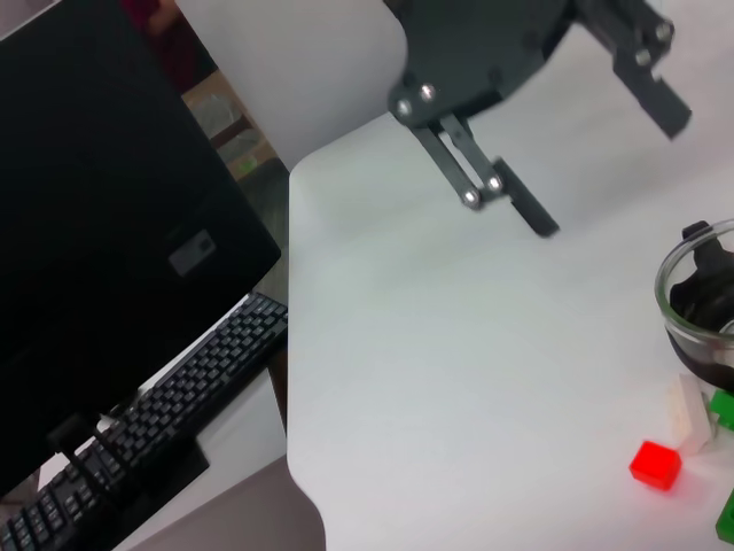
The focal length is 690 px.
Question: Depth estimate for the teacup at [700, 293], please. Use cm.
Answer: approx. 34.3 centimetres

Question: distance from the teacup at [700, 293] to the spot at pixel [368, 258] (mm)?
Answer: approx. 252 millimetres

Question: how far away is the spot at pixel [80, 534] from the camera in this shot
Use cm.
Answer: approx. 75.7 centimetres

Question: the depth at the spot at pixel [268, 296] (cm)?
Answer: approx. 96.8 centimetres

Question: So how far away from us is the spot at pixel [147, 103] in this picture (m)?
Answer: approx. 0.652 metres

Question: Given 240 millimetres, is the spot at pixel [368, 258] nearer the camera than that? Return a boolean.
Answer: false

